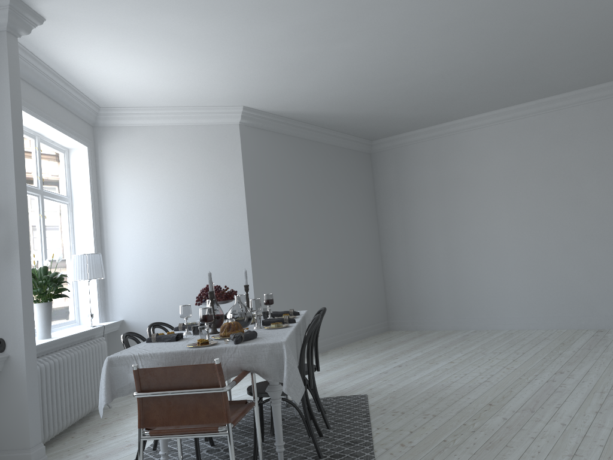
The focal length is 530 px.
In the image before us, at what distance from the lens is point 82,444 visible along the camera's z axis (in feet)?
14.0

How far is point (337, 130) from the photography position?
8.43 meters

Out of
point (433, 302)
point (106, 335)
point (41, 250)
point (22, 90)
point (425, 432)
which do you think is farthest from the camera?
point (433, 302)

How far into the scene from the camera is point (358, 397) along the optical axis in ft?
16.1

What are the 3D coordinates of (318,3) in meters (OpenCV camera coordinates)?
(0.10, -1.83, 4.29)

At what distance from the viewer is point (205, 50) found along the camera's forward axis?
496cm

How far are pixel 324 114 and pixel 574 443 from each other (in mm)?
5294

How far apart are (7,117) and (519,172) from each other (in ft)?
22.4

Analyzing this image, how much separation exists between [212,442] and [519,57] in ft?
16.7

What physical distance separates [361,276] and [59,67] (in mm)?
5487

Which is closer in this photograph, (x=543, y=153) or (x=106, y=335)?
(x=106, y=335)

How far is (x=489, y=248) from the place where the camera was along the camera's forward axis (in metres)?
8.29

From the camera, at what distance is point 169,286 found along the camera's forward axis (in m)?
6.42

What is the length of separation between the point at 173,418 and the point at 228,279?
393cm

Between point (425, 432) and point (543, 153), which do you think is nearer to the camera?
point (425, 432)

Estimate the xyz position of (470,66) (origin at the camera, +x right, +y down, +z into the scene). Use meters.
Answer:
(1.89, -1.87, 6.09)

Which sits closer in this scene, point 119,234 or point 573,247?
point 119,234

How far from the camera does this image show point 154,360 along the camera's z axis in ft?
9.90

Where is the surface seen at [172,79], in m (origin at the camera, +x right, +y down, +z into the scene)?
(-1.42, -1.59, 5.62)

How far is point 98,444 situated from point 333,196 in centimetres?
519

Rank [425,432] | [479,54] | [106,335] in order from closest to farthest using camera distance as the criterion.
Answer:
1. [425,432]
2. [479,54]
3. [106,335]

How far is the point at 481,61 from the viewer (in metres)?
5.95

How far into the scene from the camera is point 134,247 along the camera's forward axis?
636cm
